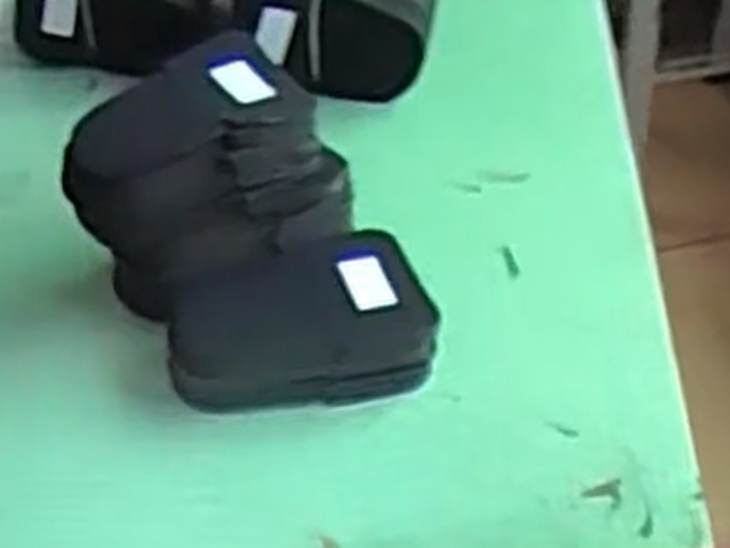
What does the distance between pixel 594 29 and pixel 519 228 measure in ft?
0.813

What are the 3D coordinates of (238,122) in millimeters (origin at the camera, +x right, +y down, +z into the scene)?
(-68, -82, 763)

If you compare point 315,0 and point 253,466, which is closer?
point 253,466

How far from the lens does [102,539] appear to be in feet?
2.287

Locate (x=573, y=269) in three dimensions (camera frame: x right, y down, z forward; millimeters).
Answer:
(122, -3, 854)

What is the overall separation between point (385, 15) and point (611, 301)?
0.830 ft

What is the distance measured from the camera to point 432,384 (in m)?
0.769

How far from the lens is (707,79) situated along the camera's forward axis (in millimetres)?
1983

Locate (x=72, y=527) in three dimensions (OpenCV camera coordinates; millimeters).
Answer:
(-147, 127, 704)

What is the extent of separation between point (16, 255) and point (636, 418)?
1.242 feet

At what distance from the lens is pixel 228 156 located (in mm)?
750

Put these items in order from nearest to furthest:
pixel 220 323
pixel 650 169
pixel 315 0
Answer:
pixel 220 323, pixel 315 0, pixel 650 169

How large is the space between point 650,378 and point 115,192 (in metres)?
0.301

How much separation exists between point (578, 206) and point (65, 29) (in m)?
0.384

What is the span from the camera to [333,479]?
722 millimetres

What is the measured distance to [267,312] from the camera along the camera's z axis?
0.778 m

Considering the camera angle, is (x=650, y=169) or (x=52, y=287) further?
(x=650, y=169)

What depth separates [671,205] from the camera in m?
2.048

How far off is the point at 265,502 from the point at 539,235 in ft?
0.879

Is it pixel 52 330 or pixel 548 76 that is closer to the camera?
pixel 52 330

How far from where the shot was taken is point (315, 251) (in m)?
0.803

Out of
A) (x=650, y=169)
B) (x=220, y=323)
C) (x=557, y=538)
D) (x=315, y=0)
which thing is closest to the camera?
(x=557, y=538)

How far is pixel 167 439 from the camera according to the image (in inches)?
29.64
